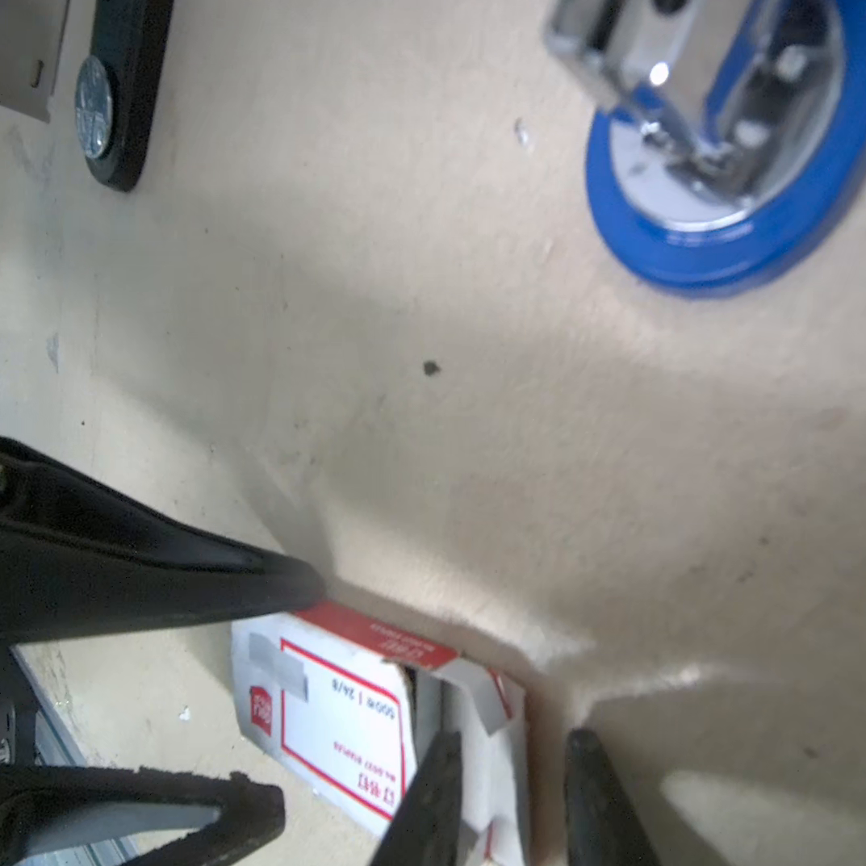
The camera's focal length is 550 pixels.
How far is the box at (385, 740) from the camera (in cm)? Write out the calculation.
Physical size ≈ 4.0 cm
Edges: (349, 814), (434, 643)
Apparent size = √((434 − 349)² + (814 − 643)²) = 191 px
Distance from the camera = focal length × physical size ÷ apparent size = 550 × 4.0 ÷ 191 = 11.5 cm
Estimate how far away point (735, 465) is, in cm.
8.0
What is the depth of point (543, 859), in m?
0.106
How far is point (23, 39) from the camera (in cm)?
15.6
